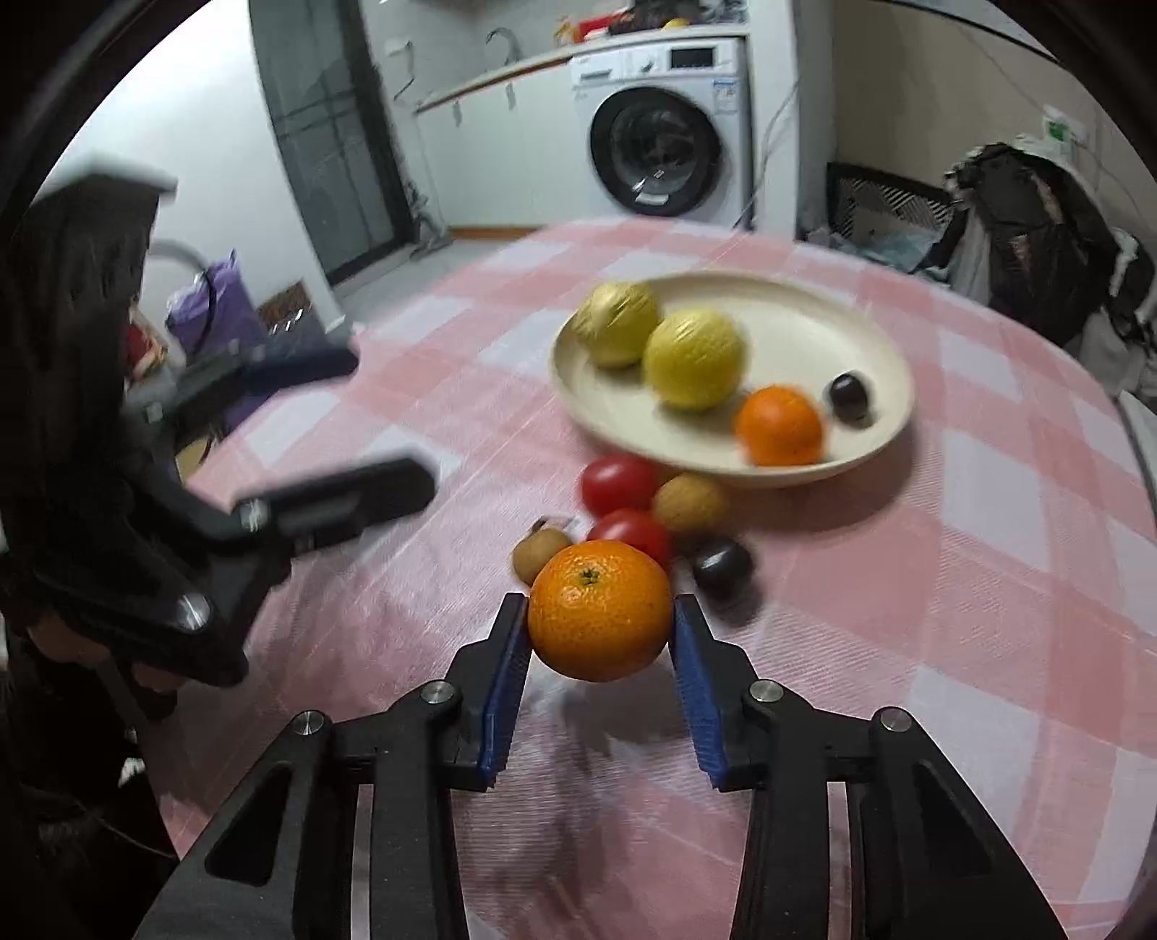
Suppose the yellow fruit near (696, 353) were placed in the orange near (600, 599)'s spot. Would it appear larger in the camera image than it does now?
yes
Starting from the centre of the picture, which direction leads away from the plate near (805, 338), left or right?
left
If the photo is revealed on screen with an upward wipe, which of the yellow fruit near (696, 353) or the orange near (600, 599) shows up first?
the orange
